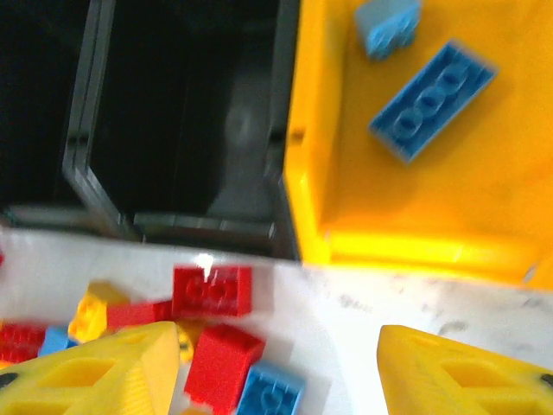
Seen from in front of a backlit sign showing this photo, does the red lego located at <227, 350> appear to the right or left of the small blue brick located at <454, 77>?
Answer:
left
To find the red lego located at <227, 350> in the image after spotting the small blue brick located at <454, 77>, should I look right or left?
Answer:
left
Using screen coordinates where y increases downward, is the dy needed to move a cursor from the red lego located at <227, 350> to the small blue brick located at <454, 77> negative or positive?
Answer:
negative
